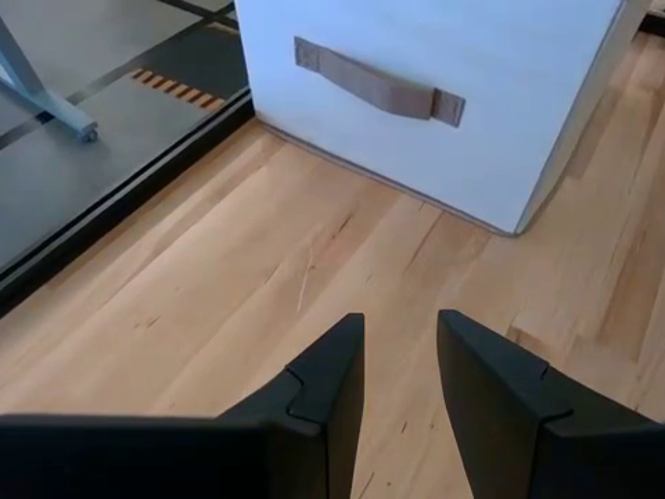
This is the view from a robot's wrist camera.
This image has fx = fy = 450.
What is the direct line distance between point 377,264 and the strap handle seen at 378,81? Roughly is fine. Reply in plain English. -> Best guess: 0.14 metres.
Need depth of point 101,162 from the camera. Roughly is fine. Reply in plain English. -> It's roughly 1.77 metres from the lens.
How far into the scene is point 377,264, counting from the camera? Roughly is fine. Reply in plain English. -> About 0.37 metres.
